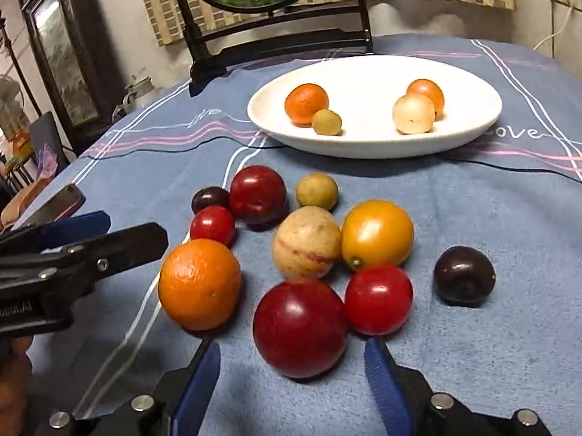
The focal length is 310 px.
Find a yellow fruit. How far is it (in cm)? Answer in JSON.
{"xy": [377, 230], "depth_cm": 13.9}
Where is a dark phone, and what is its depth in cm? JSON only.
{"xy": [69, 198], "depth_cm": 32.2}
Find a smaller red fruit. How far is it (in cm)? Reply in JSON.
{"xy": [213, 223], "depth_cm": 18.3}
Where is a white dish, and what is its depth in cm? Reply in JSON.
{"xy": [363, 86], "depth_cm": 32.4}
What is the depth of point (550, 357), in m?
0.102
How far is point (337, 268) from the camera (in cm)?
16.4
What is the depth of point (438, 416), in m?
0.066
